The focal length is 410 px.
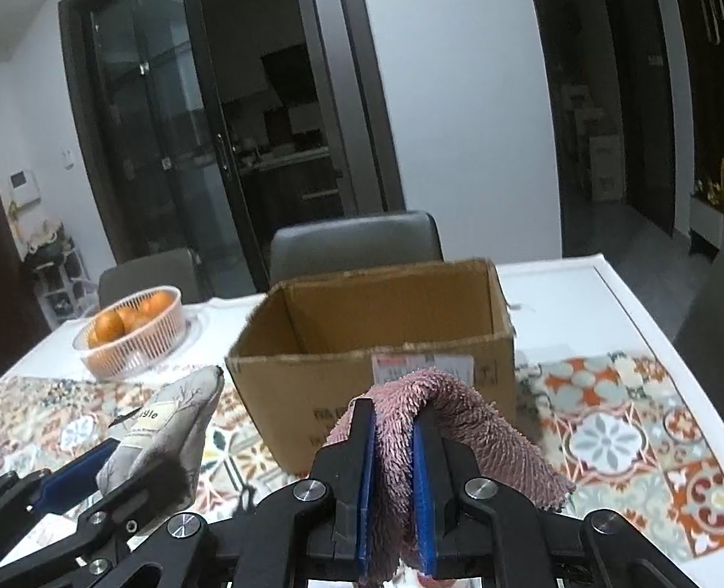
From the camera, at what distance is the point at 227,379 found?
587 mm

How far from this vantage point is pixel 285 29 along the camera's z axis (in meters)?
3.12

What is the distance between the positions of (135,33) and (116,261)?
47.14 inches

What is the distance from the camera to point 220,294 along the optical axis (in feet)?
6.76

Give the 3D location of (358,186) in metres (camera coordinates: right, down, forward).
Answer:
(-0.019, -0.457, 1.727)

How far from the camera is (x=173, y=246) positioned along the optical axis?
78.24 inches

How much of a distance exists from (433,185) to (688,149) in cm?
178.6

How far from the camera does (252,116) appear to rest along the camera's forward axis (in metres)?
3.67

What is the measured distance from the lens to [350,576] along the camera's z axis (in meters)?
0.06

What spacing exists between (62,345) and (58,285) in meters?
1.35

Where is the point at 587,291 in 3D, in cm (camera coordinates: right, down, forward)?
(35.0, -0.4, 57.7)

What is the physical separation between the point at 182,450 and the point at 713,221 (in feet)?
8.13

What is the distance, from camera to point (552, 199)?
140.8cm

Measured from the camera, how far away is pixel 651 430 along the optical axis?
318 mm

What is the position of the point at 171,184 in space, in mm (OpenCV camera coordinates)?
(-931, -533, 1816)

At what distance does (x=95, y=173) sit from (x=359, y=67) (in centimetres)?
146.5

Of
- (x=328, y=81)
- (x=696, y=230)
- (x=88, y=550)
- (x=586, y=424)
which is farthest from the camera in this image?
(x=696, y=230)

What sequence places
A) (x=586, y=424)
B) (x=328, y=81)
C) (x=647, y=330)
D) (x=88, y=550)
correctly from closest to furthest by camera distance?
(x=88, y=550), (x=586, y=424), (x=647, y=330), (x=328, y=81)

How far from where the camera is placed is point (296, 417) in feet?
1.13

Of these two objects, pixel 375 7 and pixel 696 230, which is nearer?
pixel 375 7

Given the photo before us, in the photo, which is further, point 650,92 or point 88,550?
point 650,92

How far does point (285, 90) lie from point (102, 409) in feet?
11.64

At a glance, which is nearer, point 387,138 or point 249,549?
point 249,549
